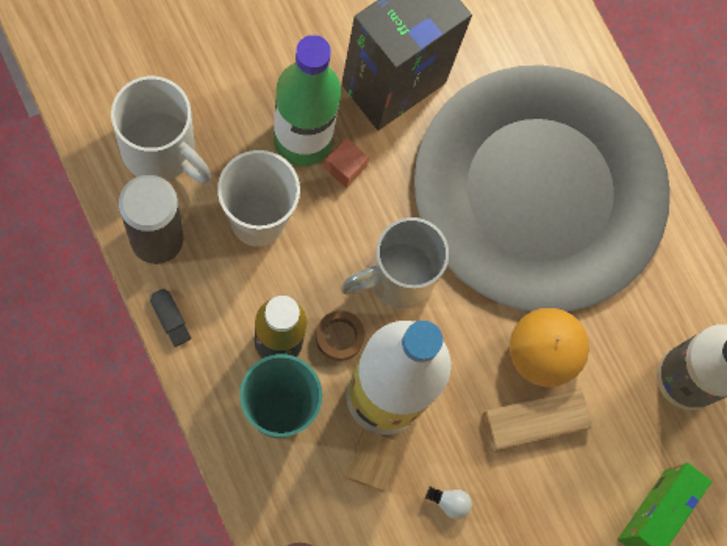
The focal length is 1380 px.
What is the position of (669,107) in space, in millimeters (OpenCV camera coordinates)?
(522, -283, 2354)

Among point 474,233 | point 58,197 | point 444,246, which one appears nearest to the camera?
point 444,246

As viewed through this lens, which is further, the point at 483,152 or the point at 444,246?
the point at 483,152

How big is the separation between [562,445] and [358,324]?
232 mm

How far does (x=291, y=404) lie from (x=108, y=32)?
43.0cm

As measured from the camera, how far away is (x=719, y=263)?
1.413m

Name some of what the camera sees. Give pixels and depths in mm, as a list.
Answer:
- cup (258, 196): 1382 mm
- bottle (709, 366): 1258 mm

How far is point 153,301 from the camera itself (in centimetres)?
134.0

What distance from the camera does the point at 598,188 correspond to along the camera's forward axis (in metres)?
1.416

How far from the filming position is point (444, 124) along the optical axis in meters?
1.409

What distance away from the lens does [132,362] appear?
2176 millimetres

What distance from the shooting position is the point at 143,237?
4.129 feet

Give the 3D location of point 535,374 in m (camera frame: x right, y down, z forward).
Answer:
(0.164, 0.097, 1.317)

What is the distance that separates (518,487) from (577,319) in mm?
173

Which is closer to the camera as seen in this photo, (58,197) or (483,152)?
(483,152)

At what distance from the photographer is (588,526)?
1339 millimetres

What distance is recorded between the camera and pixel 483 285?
1372 millimetres

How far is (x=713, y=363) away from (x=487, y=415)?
8.71 inches
